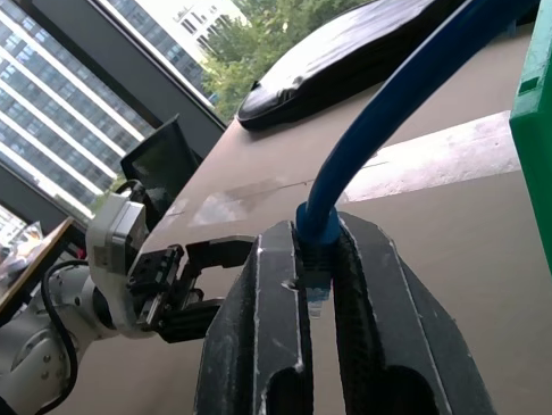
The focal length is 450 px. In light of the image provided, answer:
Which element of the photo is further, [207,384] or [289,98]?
[289,98]

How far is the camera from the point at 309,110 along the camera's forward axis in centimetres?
55.9

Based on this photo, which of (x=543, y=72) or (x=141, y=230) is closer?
(x=543, y=72)

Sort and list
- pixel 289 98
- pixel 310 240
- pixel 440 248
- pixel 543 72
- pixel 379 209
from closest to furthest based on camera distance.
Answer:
pixel 310 240 → pixel 543 72 → pixel 440 248 → pixel 379 209 → pixel 289 98

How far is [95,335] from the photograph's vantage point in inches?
14.16

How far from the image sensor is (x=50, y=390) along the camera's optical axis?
332mm

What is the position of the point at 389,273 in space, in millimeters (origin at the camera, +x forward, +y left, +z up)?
(74, -19, -11)

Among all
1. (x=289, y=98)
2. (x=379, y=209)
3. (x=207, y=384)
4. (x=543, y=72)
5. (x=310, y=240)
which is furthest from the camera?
(x=289, y=98)

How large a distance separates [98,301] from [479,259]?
0.27m

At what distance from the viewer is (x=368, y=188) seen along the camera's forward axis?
0.34m

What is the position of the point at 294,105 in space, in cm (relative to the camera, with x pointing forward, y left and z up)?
(57.7, -2.5, 13.3)

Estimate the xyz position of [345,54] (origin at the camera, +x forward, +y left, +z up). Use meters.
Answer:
(0.508, -0.081, 0.177)

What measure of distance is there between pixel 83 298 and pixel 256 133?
378mm

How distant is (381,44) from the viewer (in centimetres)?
47.0

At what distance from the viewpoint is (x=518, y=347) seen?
187 mm

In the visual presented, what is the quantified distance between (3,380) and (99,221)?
127mm

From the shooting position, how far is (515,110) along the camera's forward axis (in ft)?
0.49

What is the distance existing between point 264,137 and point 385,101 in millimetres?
557

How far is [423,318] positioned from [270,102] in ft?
1.94

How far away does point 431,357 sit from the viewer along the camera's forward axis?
6.2 cm

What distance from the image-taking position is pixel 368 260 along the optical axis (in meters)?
0.08

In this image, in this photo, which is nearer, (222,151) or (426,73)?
(426,73)
